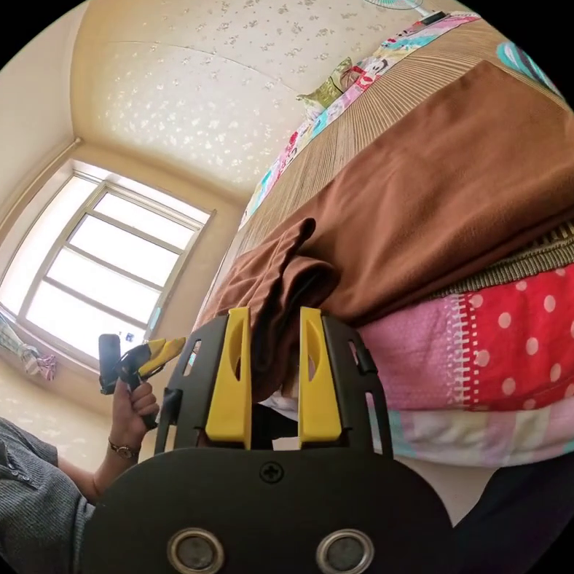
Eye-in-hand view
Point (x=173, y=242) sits 1.93 metres from the camera.
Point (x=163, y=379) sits 1.36 metres from the camera.
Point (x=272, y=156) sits 1.61 metres from the camera.
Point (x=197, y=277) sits 1.78 metres from the camera.
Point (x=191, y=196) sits 1.93 metres from the camera.
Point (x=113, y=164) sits 1.52 metres from the camera.
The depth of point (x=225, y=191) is 2.04 metres.
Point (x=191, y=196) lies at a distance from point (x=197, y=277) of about 0.92 metres.
